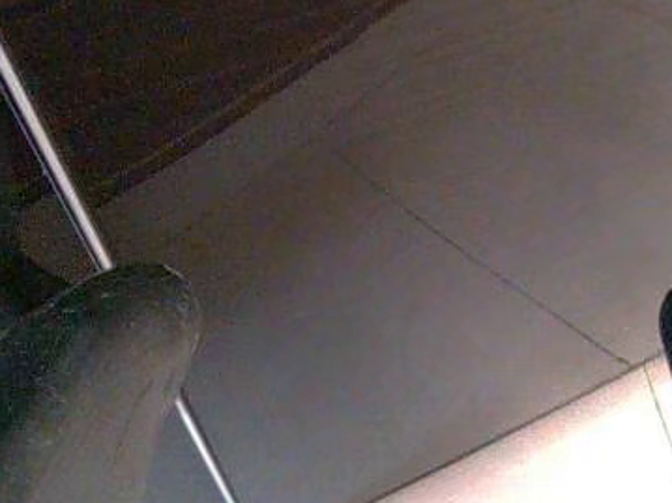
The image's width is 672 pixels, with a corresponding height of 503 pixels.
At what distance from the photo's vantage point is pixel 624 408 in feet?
2.730

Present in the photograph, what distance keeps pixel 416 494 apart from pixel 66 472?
764 mm

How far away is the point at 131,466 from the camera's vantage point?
0.270 ft

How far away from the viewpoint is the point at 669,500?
774 millimetres

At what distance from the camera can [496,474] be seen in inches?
31.40

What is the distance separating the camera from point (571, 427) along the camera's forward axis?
822mm

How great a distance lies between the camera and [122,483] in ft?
0.262

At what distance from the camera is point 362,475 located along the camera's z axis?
67.4 cm

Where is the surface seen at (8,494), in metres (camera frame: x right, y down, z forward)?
(-0.026, 0.019, 0.062)

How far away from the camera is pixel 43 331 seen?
77 millimetres

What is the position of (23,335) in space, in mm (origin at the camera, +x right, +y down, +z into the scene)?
(-31, 8, 77)

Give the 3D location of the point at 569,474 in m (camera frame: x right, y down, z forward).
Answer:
(0.249, 0.236, 0.794)

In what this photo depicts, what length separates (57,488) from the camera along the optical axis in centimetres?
6.7
